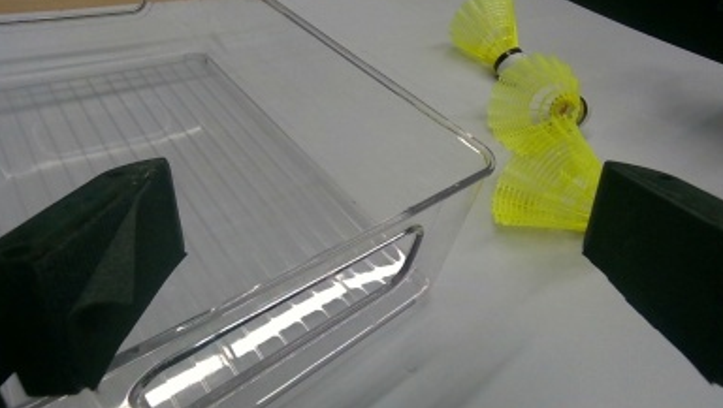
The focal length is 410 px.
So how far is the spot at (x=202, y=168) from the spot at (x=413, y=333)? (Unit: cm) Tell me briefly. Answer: approx 14.1 centimeters
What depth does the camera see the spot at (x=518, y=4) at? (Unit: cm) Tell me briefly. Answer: The spot at (x=518, y=4) sits about 56.3 centimeters away.
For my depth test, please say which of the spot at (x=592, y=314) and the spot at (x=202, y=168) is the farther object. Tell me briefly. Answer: The spot at (x=202, y=168) sits farther back.
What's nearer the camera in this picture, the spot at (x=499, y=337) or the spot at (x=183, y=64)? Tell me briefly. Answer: That would be the spot at (x=499, y=337).
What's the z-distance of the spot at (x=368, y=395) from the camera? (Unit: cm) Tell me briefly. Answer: 15.0 centimeters, roughly.
